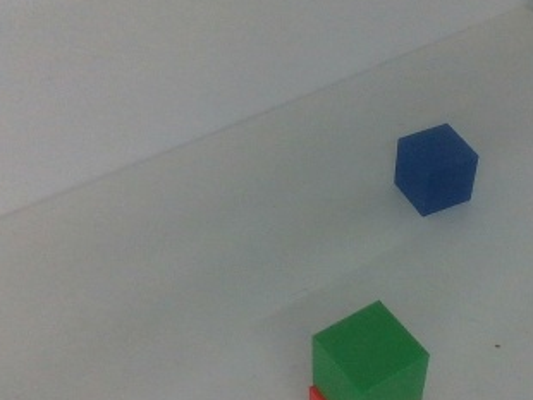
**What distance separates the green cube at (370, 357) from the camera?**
444 mm

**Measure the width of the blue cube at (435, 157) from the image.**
76 mm

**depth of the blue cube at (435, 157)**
637 mm

